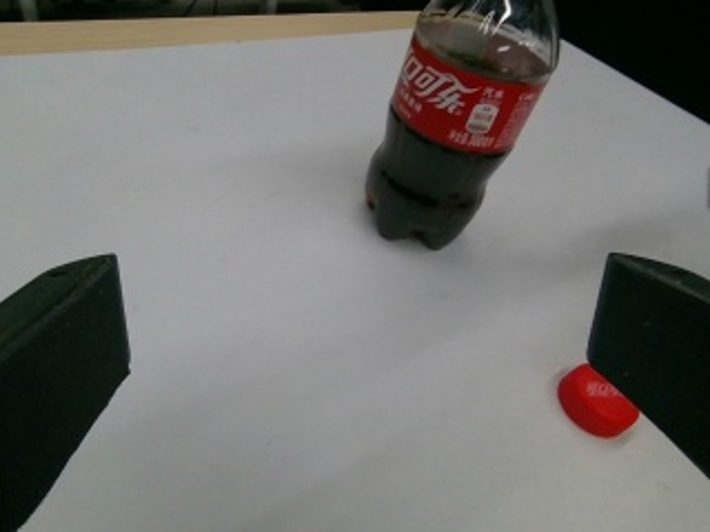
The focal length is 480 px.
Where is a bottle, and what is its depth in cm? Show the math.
Pixel: (444, 145)
Opposite edges: (394, 94), (518, 135)
Apparent span = sqrt((518 - 394)^2 + (135 - 94)^2) = 131 px
Real span ≈ 5.8 cm
Depth = focal length * real span / apparent span = 480 * 5.8 / 131 = 21.3 cm
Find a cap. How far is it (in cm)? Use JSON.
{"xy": [597, 402], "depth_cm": 19.9}
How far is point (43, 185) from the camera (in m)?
0.24
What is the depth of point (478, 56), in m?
0.19
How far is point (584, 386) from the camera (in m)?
0.20
